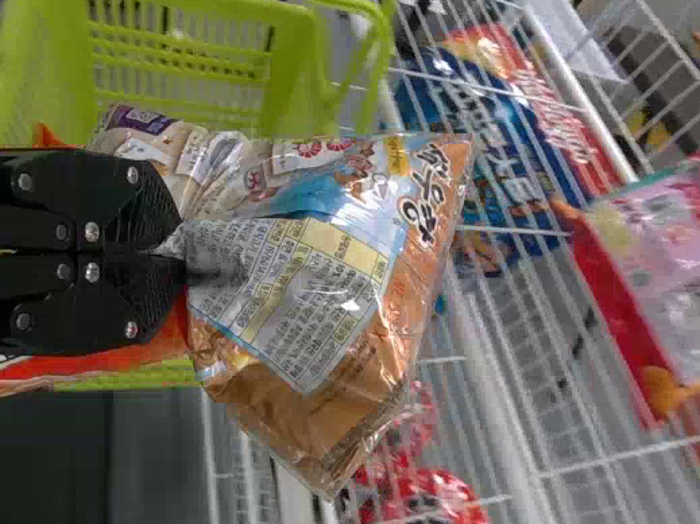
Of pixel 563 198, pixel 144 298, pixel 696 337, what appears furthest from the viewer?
pixel 563 198

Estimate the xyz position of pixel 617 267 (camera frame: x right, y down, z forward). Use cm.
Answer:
(17.9, 0.4, 35.1)

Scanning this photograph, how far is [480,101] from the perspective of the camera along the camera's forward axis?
1.770 ft

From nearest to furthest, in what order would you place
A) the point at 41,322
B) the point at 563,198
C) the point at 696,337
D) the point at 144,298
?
the point at 41,322
the point at 144,298
the point at 696,337
the point at 563,198

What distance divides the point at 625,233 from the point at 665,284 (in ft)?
0.140

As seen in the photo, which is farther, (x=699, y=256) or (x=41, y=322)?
(x=699, y=256)

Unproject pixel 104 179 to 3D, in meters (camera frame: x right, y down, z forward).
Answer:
(-0.062, -0.021, 0.135)

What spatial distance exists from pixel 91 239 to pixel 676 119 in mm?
1268

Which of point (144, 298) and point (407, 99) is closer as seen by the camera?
point (144, 298)

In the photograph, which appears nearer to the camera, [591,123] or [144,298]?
[144,298]

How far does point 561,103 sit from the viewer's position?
536mm

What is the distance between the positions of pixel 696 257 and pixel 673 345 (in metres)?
0.057

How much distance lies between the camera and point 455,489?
618 mm

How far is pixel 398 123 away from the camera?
40.2 cm

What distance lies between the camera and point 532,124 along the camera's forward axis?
1.725 ft

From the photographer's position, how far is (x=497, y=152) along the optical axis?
52.0 cm

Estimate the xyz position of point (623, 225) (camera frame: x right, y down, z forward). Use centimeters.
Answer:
(18.6, -2.5, 35.5)

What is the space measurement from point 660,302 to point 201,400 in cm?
100.5

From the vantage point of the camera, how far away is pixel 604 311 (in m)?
0.375

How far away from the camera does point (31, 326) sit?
0.118 meters

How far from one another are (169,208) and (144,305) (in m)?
0.031

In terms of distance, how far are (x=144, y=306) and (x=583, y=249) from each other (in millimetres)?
324

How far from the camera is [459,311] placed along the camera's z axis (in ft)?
1.073
